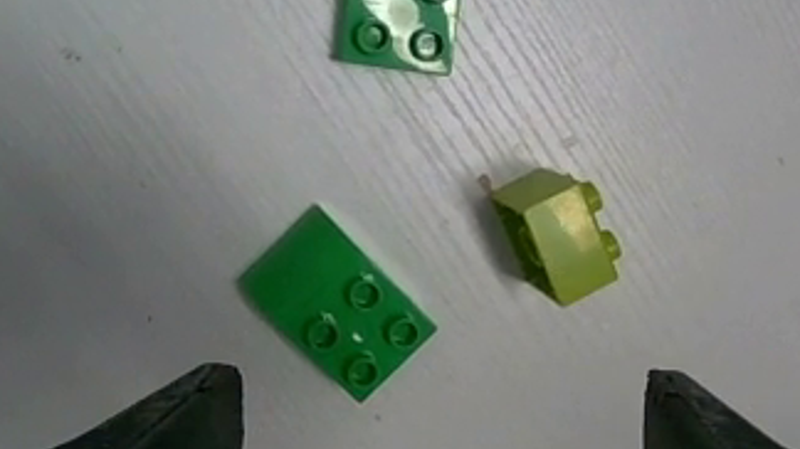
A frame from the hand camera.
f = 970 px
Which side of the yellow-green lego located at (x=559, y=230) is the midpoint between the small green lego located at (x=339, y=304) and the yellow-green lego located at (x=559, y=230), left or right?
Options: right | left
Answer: left
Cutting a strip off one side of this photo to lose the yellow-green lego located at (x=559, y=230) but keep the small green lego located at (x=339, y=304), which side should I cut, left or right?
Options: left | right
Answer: right
